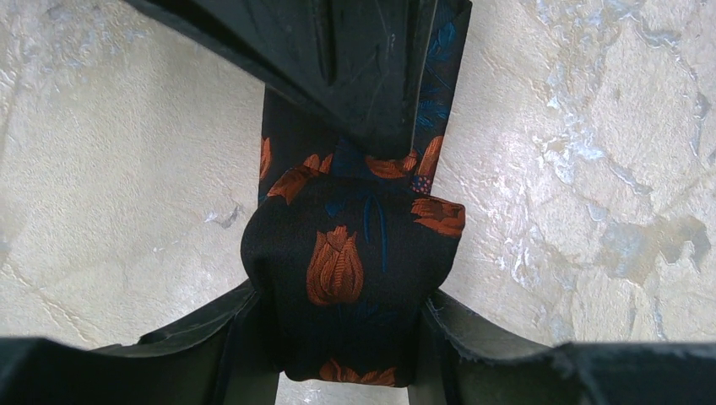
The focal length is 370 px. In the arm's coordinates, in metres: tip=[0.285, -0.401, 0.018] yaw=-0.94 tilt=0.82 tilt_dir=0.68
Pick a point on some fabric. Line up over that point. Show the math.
Fabric: at (351, 235)
Going straight down, the gripper lands at: (344, 264)
Error right in the image ~ 0.005 m
Error up in the image ~ 0.016 m
Image right, in the arm's axes = (cos(yaw), sin(yaw)) = (cos(-0.94), sin(-0.94)) = (0.590, -0.808)
Image up, in the arm's axes = (-sin(yaw), cos(yaw)) = (0.808, 0.590)
Move = error right * image right + error up * image up = 0.005 * (0.590, -0.808) + 0.016 * (0.808, 0.590) = (0.016, 0.005) m
New position = tip + move = (0.285, -0.401) + (0.016, 0.005) = (0.301, -0.396) m
Distance to move = sqrt(0.016**2 + 0.005**2) = 0.017 m
Lined up before the move (within 0.02 m)? 0.017 < 0.02, so yes
